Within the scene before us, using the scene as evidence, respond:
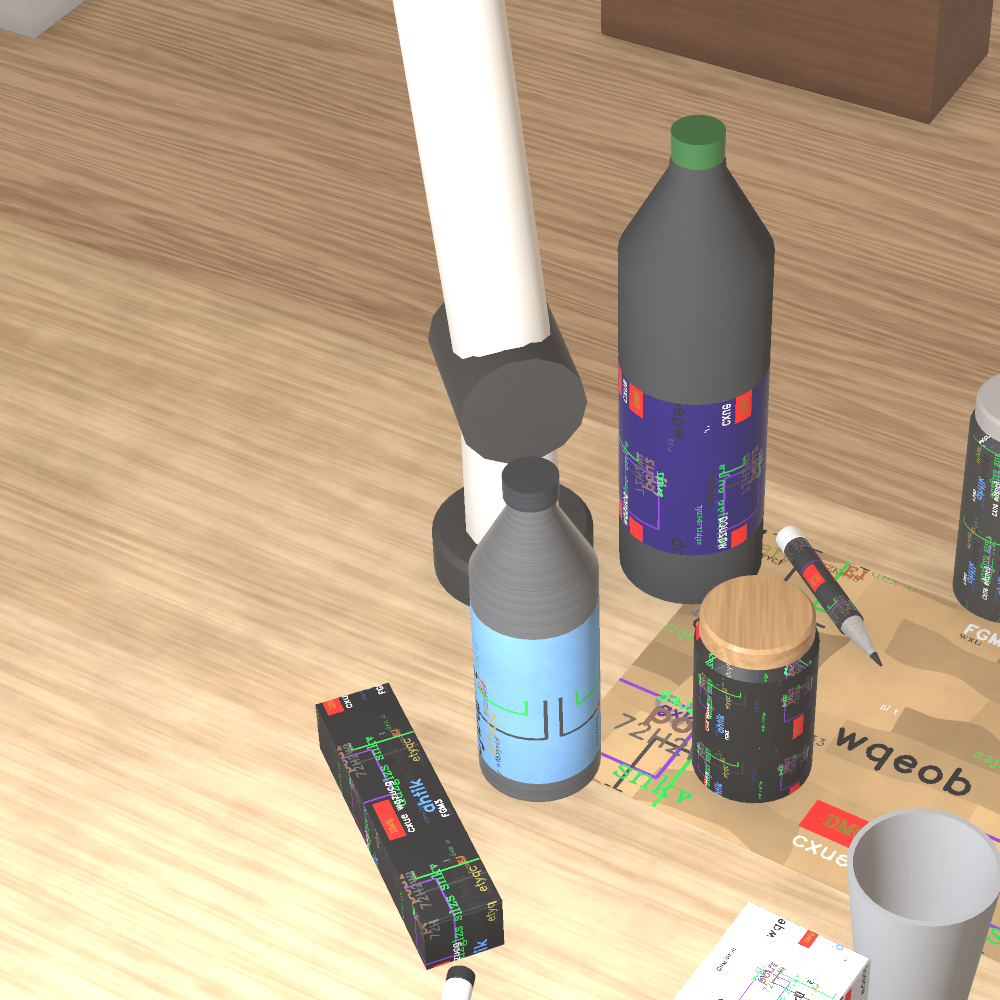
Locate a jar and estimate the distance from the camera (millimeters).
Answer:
(754, 689), 1428 millimeters

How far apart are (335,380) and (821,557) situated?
1.189ft

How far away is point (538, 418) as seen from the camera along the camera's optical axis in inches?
60.16

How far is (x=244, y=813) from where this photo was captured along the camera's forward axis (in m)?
1.503

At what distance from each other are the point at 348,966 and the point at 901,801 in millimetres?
323

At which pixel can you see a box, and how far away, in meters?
(410, 826), 1.441 meters

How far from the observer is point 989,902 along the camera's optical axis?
1294 mm

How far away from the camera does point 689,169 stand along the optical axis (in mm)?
1448

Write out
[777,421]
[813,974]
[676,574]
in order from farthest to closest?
1. [777,421]
2. [676,574]
3. [813,974]

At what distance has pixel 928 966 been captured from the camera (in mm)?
1309

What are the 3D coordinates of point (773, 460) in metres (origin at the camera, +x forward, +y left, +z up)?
(3.116, -0.319, 0.046)

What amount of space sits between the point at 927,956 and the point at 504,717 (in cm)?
28.1

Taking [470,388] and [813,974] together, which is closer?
[813,974]

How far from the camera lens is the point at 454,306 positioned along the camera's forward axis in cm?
149.7

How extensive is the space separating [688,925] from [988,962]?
0.159 metres

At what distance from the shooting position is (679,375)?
1.505 m

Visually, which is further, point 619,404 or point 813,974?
point 619,404

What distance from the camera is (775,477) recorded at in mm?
3093

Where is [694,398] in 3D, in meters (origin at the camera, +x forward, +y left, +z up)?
(1.514, -0.110, 0.058)
